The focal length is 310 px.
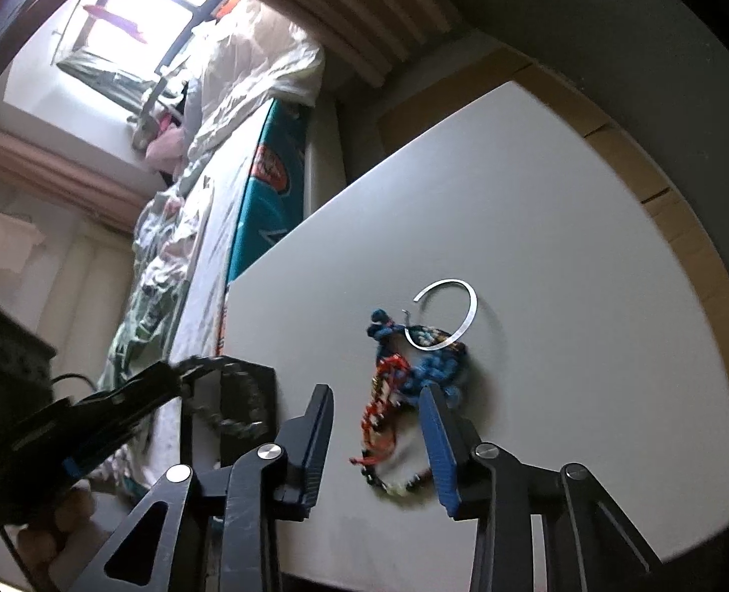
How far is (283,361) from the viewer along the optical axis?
280 millimetres

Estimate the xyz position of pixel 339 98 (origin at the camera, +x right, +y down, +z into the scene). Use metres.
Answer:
(-0.133, -1.008, 1.342)

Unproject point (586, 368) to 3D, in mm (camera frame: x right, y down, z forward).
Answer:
(109, 34, 121)

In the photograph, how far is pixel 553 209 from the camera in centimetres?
15.8

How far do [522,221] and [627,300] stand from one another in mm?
82

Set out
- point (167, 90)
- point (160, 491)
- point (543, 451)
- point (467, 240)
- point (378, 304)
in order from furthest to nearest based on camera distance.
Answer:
point (167, 90) > point (378, 304) > point (467, 240) > point (543, 451) > point (160, 491)

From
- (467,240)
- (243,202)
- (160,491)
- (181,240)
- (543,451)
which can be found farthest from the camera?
(181,240)

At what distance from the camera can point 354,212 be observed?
11.35 inches

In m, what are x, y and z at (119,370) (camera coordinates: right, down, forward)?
(-0.611, 0.172, 0.574)

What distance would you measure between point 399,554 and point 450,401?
107mm

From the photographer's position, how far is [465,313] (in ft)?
0.588

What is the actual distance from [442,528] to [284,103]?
1.128 meters

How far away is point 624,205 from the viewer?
12.6cm

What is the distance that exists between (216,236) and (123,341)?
0.423 m

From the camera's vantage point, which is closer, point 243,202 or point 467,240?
point 467,240

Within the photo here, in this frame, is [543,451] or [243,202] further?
[243,202]

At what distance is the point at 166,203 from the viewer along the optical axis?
39.01 inches

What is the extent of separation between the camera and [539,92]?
69.7cm

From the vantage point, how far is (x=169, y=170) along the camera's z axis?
1553mm

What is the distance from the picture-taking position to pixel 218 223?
0.597 m

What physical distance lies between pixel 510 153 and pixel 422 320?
14.0 cm

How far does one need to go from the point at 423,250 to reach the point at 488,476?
17.1 centimetres

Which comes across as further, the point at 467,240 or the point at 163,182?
the point at 163,182
